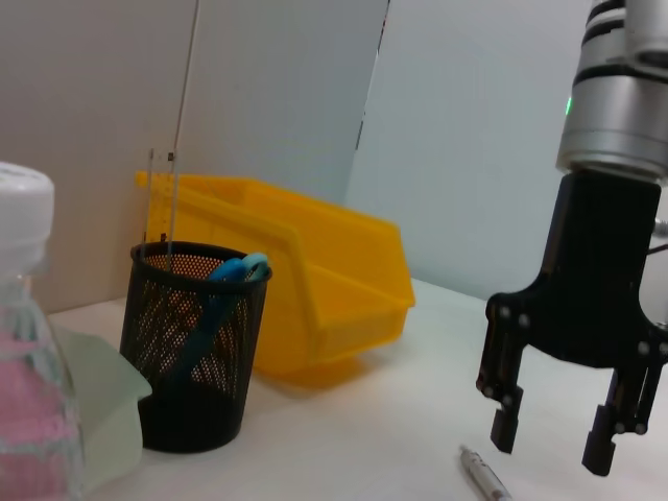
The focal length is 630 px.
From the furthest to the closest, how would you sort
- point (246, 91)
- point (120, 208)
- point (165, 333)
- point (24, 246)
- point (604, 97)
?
point (246, 91) → point (120, 208) → point (165, 333) → point (604, 97) → point (24, 246)

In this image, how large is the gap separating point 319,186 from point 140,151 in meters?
0.35

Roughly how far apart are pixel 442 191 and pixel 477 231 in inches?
2.96

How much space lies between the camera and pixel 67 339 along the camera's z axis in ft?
1.19

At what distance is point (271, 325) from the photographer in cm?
47.2

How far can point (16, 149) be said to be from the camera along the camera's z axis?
453mm

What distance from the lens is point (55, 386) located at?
14.4 cm

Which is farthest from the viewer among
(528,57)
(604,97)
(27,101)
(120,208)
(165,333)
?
(528,57)

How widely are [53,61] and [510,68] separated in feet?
1.95

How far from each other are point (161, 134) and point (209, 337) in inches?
11.14

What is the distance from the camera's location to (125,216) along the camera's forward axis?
1.853 feet

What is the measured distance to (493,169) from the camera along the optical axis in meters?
0.87

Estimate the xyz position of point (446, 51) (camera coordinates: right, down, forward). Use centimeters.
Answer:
(16.4, -27.7, 88.0)

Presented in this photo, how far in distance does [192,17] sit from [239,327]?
336 mm

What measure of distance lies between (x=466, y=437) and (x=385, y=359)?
13.4cm

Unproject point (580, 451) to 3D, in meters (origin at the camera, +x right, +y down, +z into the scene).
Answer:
(0.188, 0.148, 0.476)

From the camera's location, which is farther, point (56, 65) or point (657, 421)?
point (657, 421)

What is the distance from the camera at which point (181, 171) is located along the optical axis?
2.013 ft

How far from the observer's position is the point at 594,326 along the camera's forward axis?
31.7 centimetres

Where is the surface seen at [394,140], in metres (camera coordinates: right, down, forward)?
(0.098, -0.164, 0.924)

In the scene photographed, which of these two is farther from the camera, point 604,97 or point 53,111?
point 53,111

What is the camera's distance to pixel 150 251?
391 mm

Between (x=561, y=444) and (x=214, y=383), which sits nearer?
(x=214, y=383)
